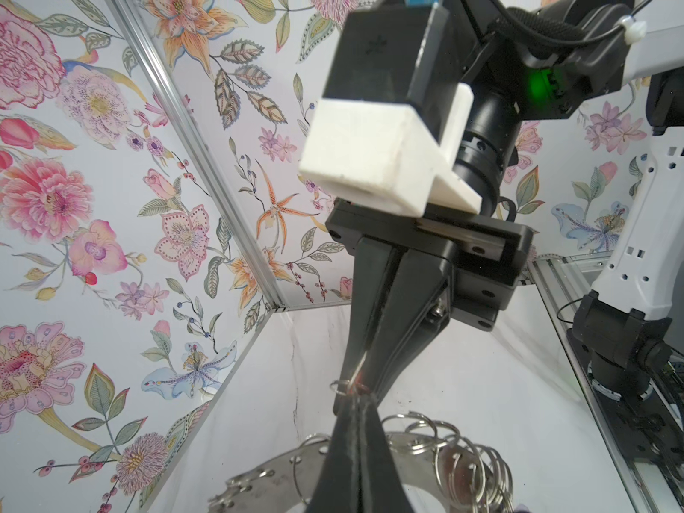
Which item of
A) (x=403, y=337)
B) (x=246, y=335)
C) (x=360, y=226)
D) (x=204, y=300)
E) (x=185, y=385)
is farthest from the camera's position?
(x=246, y=335)

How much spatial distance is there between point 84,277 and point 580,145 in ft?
3.141

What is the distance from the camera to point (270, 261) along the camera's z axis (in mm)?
909

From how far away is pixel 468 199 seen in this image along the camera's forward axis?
4.59 inches

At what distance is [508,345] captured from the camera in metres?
0.519

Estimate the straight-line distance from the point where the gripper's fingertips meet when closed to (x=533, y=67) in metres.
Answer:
0.195

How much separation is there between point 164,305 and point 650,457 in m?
0.842

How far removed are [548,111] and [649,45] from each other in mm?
118

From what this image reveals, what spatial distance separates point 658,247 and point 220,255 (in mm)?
860

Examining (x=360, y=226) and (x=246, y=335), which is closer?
(x=360, y=226)

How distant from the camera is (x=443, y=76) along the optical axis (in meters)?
0.076

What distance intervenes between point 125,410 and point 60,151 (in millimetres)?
455

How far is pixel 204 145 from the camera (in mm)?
764

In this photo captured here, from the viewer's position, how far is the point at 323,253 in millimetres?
837

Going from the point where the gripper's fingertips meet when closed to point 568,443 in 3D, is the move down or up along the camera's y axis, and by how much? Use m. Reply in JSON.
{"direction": "down", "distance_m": 0.185}

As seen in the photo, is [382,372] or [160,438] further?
[160,438]

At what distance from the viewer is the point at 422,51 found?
0.067 metres

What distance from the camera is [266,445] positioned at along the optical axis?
0.544 m

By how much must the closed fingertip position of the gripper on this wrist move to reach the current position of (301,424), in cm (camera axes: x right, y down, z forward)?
(-7.9, 24.6, 45.7)

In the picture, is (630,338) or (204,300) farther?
(204,300)

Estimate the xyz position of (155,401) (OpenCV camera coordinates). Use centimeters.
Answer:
(-38.3, 27.9, 62.5)

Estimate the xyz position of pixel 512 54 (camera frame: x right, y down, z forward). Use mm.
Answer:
(100, -110, 159)

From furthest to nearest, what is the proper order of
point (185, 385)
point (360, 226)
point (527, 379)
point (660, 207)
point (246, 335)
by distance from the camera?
point (246, 335) > point (185, 385) > point (527, 379) > point (660, 207) > point (360, 226)

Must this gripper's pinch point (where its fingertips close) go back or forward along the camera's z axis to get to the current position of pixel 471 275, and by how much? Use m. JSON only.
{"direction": "forward", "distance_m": 0.045}

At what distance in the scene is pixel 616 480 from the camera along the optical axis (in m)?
0.329

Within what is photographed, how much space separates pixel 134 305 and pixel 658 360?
0.842m

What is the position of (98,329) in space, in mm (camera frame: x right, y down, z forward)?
(-442, 123, 553)
